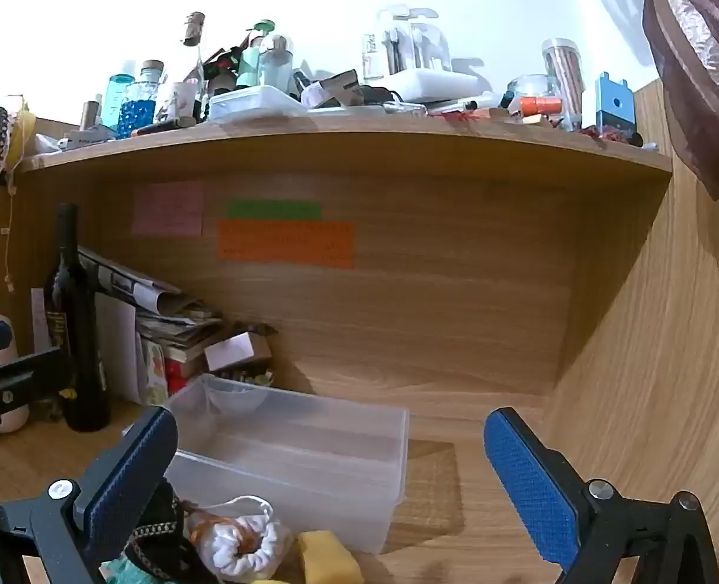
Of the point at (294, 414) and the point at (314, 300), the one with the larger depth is the point at (314, 300).
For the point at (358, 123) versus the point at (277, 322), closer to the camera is the point at (358, 123).
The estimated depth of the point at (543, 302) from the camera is 465 mm.
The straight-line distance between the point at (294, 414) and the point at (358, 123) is 322 mm.
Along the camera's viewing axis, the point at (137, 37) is 497 mm out.
